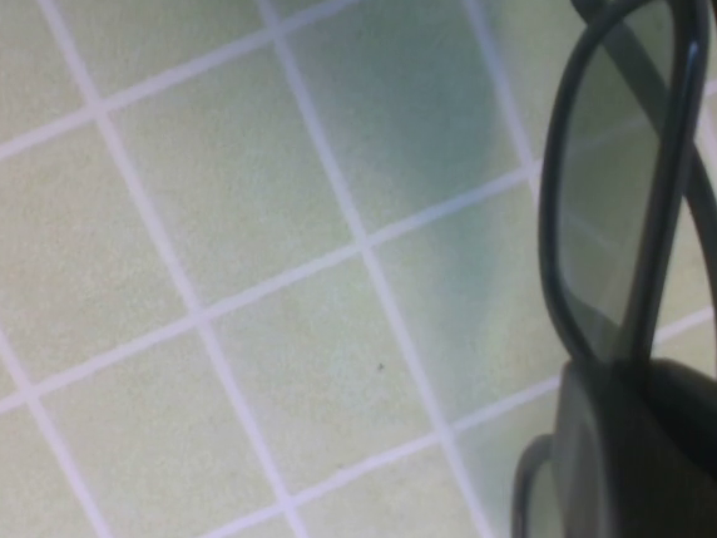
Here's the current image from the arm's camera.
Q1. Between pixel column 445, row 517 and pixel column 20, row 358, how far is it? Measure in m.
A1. about 0.103 meters

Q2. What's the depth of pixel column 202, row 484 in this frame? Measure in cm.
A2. about 17.3 centimeters

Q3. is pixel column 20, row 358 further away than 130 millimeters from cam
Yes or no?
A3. yes

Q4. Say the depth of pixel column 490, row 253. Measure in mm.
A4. about 174 millimeters

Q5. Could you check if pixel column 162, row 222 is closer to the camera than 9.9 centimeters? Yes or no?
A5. no

